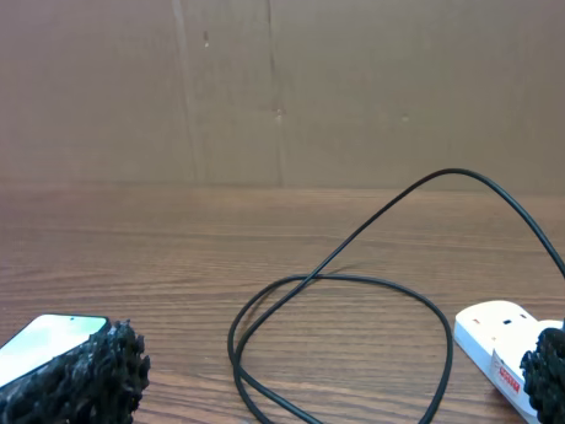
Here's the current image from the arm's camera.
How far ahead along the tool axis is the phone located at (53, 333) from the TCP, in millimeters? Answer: 194mm
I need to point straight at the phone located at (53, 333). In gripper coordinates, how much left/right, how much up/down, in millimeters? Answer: left 256mm, down 179mm
